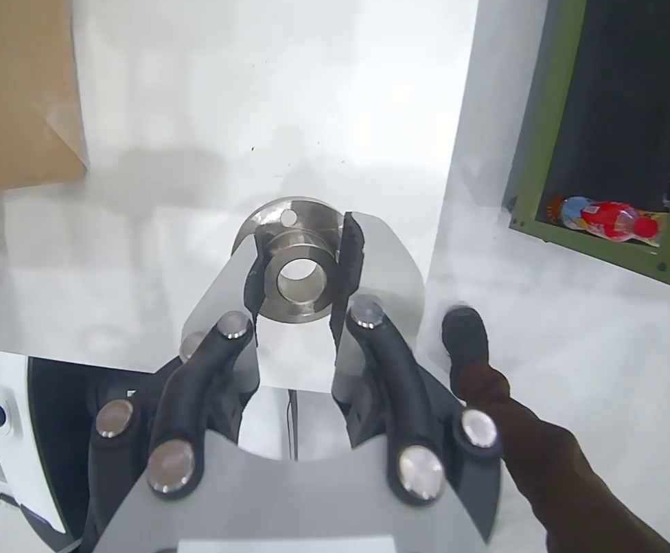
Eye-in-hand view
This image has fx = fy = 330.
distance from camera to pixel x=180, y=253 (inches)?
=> roughly 7.5 in
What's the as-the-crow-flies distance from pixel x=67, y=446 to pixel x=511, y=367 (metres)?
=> roughly 1.076 m
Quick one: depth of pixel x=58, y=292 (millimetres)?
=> roughly 193 mm
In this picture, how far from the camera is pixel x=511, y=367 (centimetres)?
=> roughly 97.3 cm
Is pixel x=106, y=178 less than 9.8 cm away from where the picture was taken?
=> no
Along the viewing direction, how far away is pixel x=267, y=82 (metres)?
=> roughly 0.163 m
